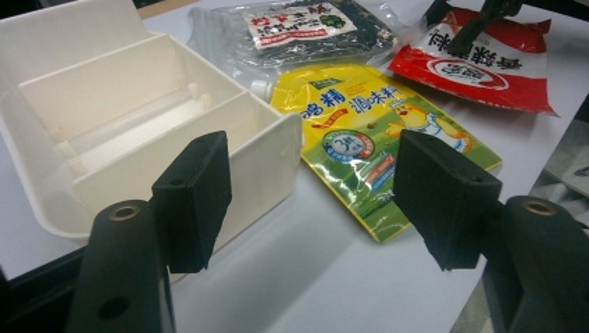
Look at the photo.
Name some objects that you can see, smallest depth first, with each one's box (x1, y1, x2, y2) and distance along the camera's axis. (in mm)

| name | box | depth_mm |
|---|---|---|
| white plastic box | [0, 0, 301, 248] | 266 |
| yellow green seasoning packet | [271, 64, 501, 243] | 270 |
| clear plastic seaweed package | [188, 0, 400, 82] | 339 |
| red food packet | [389, 7, 557, 117] | 349 |

